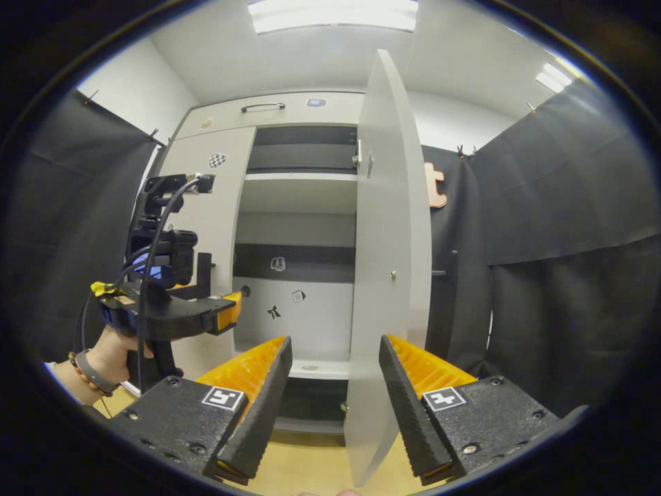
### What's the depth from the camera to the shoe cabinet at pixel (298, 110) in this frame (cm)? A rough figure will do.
43 centimetres.

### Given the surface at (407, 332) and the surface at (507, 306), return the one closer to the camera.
The surface at (407, 332).

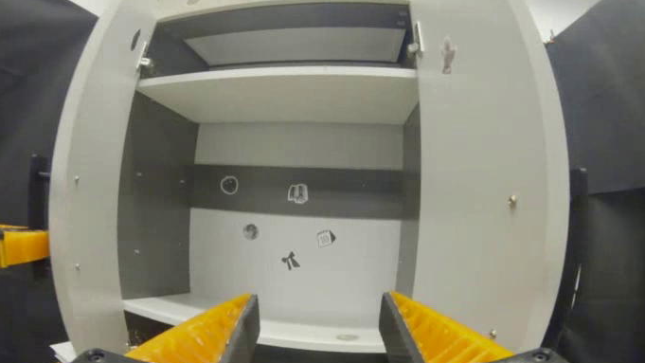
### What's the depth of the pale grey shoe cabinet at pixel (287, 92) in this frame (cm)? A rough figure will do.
50 centimetres.

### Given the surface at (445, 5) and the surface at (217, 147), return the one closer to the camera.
The surface at (445, 5).

